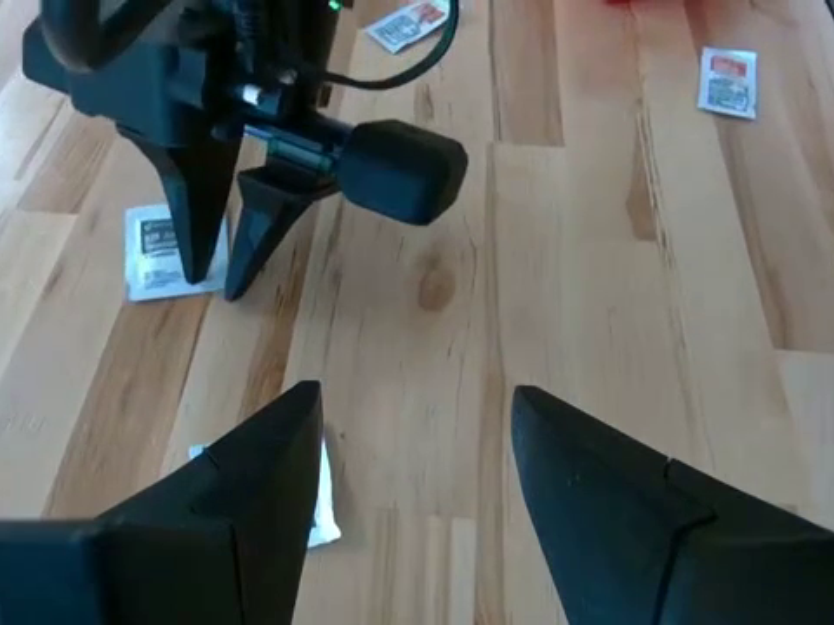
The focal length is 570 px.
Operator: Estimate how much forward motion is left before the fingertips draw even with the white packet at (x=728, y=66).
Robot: 11.5 inches
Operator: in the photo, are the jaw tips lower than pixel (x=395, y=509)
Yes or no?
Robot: no
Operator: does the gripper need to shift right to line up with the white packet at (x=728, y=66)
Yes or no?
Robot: yes
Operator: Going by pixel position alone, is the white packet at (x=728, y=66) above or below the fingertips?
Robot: above
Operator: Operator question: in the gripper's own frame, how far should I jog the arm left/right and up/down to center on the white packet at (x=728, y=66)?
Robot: 8.4 inches right / 3.3 inches up
